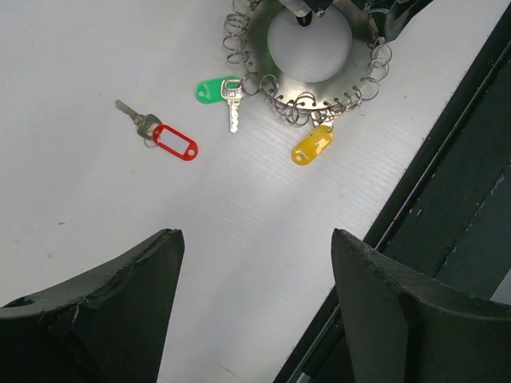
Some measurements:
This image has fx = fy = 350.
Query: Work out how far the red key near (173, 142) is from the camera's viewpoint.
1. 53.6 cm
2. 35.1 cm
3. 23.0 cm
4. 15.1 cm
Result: 2.
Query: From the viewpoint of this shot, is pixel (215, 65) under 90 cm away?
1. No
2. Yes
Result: 2.
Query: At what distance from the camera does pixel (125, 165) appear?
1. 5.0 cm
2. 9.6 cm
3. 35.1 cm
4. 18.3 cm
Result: 3.
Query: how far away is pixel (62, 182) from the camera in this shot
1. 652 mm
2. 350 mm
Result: 2.
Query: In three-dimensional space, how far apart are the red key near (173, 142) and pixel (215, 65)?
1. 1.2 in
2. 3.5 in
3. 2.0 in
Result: 2.
